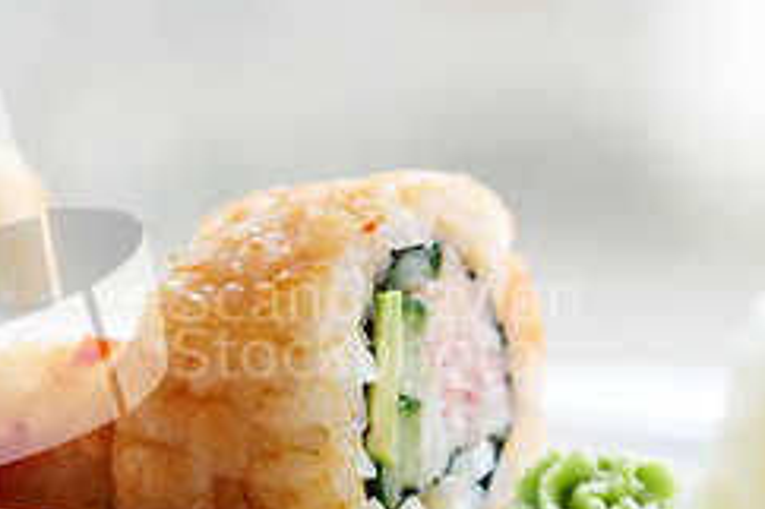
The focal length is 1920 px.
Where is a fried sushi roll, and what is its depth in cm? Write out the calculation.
Position in the image: (342, 371)
Opposite edges: (118, 501), (523, 263)
Size in pixels = sqrt((523 - 118)^2 + (501 - 263)^2) = 470 px
Actual size: about 5.2 cm
Distance = focal length * actual size / size in pixels = 1920 * 5.2 / 470 = 21.2 cm
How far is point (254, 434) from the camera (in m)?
0.206
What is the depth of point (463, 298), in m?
0.234
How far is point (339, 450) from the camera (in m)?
0.205
